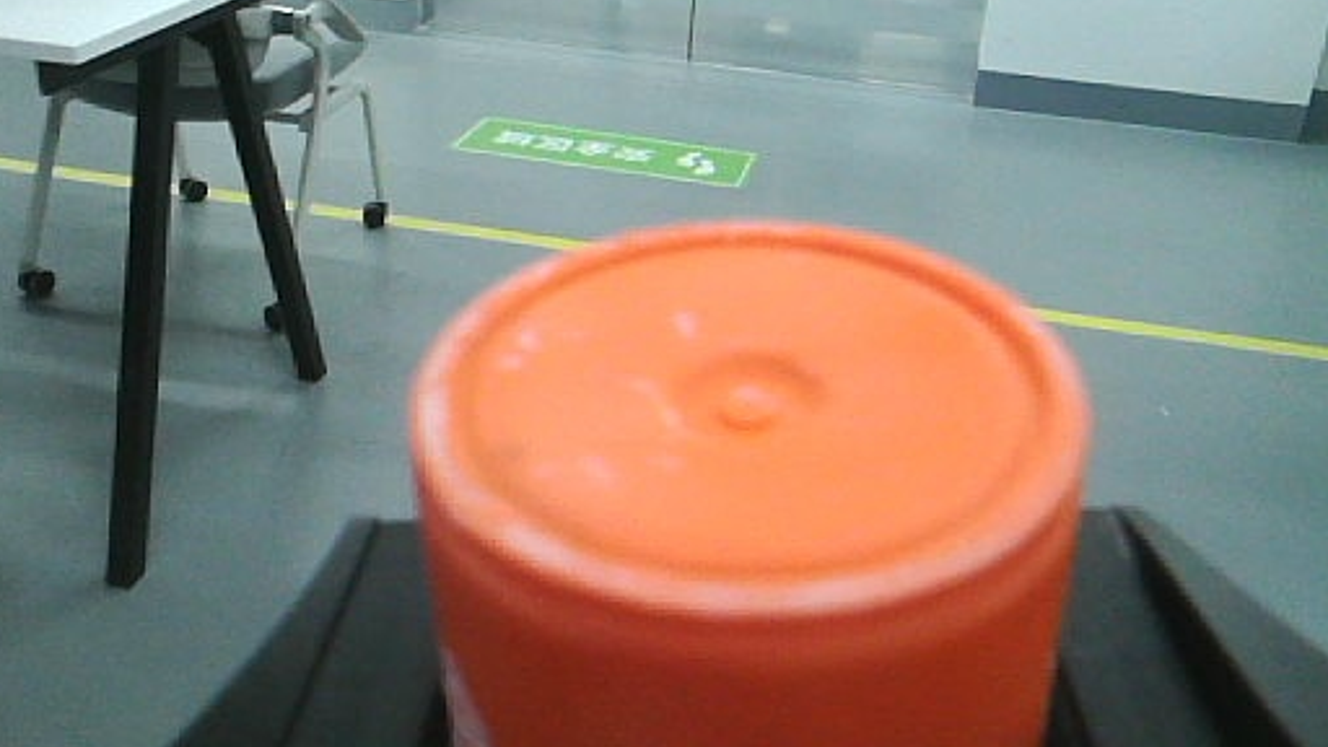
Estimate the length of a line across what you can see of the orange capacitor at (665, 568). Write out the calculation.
Actual size ≈ 3.8 cm
Endpoints: (429, 568), (1072, 568)
Apparent size = 1072 − 429 = 643 px
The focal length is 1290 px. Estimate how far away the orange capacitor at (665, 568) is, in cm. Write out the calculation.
Distance from the camera = focal length × actual size ÷ apparent size = 1290 × 3.8 ÷ 643 = 7.6 cm
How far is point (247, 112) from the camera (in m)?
1.81
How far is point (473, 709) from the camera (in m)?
0.08
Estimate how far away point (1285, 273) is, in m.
2.86
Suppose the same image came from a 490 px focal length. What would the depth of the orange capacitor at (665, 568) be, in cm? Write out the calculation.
Distance from the camera = focal length × actual size ÷ apparent size = 490 × 3.8 ÷ 643 = 2.9 cm
